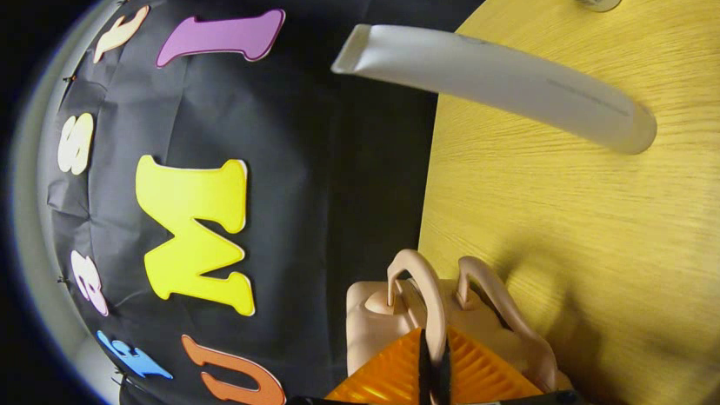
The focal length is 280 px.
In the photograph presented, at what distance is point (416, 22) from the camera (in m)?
0.420

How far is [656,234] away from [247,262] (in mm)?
537

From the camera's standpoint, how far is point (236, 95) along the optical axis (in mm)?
423

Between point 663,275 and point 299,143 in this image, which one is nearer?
point 663,275

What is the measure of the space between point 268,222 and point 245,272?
0.393 feet

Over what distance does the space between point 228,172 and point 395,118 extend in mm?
306

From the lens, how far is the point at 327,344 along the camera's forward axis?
49.5 cm

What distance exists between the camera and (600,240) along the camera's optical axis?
11.1cm

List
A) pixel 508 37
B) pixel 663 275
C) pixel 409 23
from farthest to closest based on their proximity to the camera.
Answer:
pixel 409 23
pixel 508 37
pixel 663 275

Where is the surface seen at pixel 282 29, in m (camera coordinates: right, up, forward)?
(-0.175, 0.357, 0.408)

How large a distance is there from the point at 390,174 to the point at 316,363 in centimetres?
47.7

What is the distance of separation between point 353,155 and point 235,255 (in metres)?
0.294

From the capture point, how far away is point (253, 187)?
0.447 metres

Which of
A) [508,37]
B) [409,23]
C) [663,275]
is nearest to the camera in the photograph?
[663,275]

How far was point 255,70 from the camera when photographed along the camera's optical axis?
0.417m

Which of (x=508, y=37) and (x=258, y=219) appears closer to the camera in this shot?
(x=508, y=37)

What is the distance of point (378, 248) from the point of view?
0.466 meters

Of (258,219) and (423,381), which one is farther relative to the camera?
(258,219)

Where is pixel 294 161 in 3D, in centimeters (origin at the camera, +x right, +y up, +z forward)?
(-11.1, 7.6, 44.3)

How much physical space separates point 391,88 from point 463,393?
473 mm

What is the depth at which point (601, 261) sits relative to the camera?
10.8cm

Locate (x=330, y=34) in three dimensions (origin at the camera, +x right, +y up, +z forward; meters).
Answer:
(-0.080, 0.343, 0.416)

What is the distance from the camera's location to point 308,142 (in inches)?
17.32
